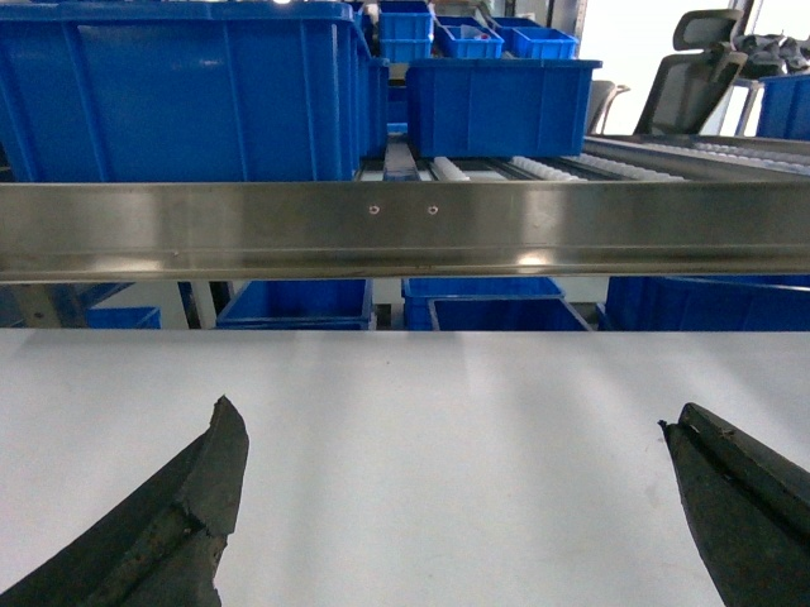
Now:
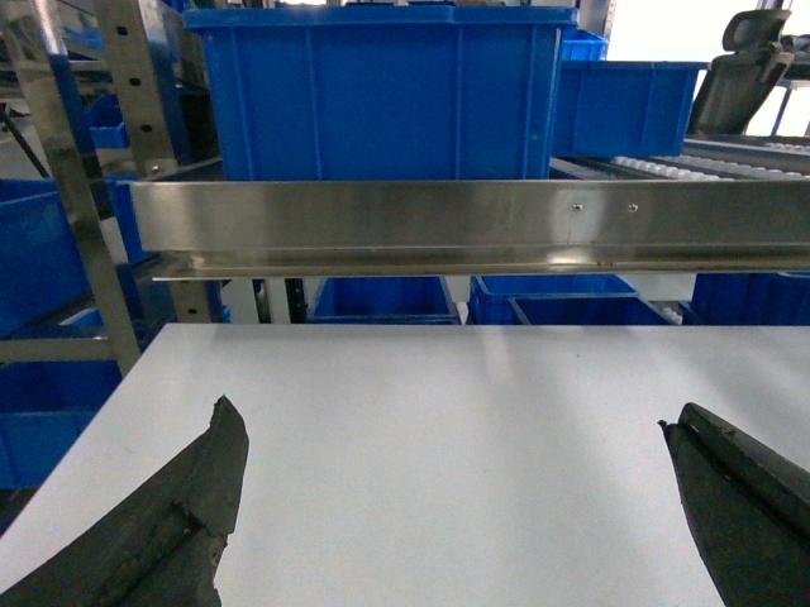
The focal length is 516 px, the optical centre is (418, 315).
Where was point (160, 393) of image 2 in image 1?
out of view
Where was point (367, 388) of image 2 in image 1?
[156, 396]
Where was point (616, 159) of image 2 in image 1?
[513, 160]
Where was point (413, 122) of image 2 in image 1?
[192, 122]
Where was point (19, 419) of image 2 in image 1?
out of view
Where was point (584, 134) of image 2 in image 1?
[479, 134]
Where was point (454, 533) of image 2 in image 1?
hidden
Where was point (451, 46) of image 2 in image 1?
[217, 43]
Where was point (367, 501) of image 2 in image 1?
[88, 515]
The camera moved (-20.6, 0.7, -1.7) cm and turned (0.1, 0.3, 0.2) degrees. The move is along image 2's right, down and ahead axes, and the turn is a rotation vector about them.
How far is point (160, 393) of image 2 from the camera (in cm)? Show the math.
In image 1: out of view, so can't triangulate
Depth by eye ≈ 50.8 cm
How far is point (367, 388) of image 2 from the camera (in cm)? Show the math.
In image 1: (156, 396)
Lens distortion: small
With the camera's turn undone = (156, 396) rotated by (-0.1, -0.3, -0.2) degrees = (153, 398)
Disparity in x = 153 - 367 = -214 px
Pixels from centre = 153 - 418 = -265 px
Depth = (focal length · move right - pixels from centre · move ahead) / disparity = (516 · (-20.6) - (-265) · (-1.7)) / (-214) = (-10629.6 - 450.5) / (-214) = -11080.1 / (-214) = 51.8 cm
